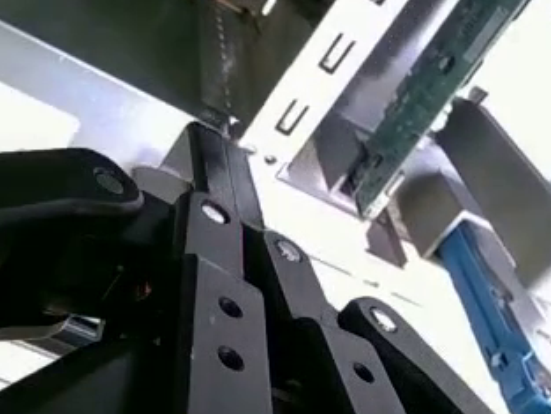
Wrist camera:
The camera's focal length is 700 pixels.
Q1. Give the range difference of the ram seen at column 463, row 48 relative to pixel column 41, row 404.
[1] 24.3 cm [2] 14.1 cm [3] 41.9 cm
A1. 1

Q2. Please determine how far apart pixel column 516, row 325 and the ram seen at column 463, row 48 are.
[1] 12.8 cm [2] 25.9 cm
A2. 1

Q3. What distance separates pixel column 315, row 39 from the camera?
[1] 18.8 cm [2] 40.5 cm
A3. 1

